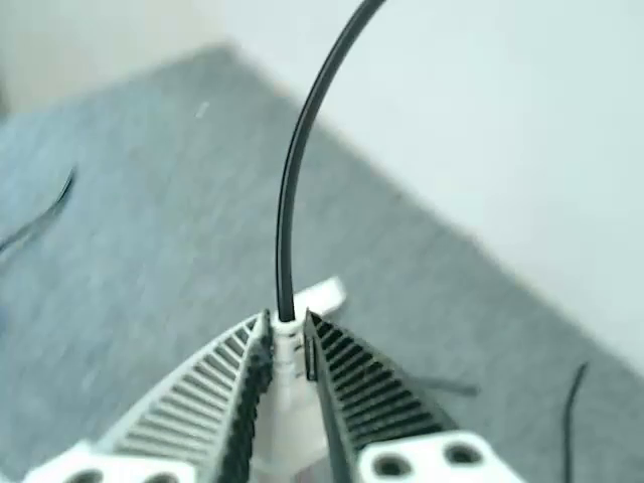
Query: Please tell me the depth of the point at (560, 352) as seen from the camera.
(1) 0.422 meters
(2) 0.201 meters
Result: (1)
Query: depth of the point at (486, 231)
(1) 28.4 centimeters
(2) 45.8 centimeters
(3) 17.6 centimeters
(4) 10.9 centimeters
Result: (2)
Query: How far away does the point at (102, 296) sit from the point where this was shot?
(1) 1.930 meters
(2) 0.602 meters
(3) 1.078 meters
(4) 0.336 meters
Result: (4)
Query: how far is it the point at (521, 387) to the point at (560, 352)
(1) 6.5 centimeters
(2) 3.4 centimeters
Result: (1)
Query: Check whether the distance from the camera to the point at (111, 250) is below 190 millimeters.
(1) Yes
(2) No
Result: (2)
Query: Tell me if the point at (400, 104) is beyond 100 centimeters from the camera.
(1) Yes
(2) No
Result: (2)
